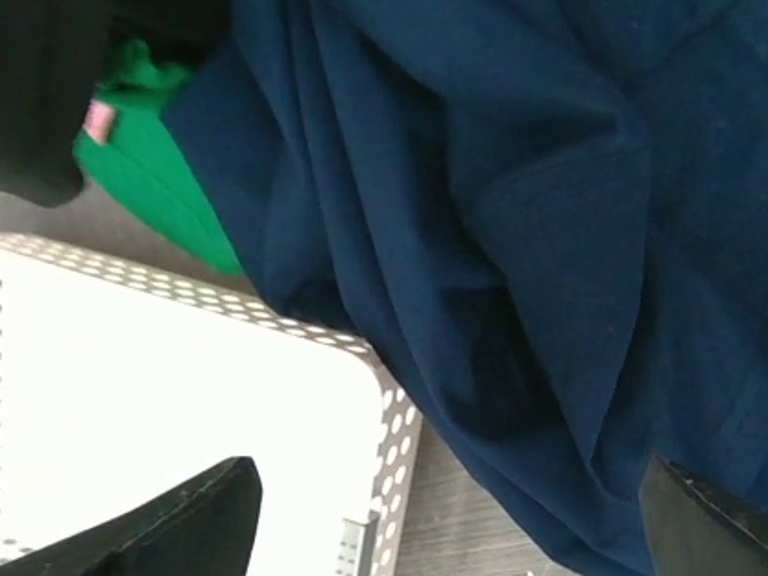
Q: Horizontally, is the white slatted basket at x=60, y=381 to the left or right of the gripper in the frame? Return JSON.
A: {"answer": "left"}
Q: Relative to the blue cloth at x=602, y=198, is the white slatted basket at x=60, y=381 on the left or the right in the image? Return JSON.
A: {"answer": "left"}
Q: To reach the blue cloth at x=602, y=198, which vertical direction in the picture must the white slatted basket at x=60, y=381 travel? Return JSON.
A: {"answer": "up"}
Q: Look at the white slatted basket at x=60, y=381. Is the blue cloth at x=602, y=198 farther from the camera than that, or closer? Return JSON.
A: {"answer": "closer"}
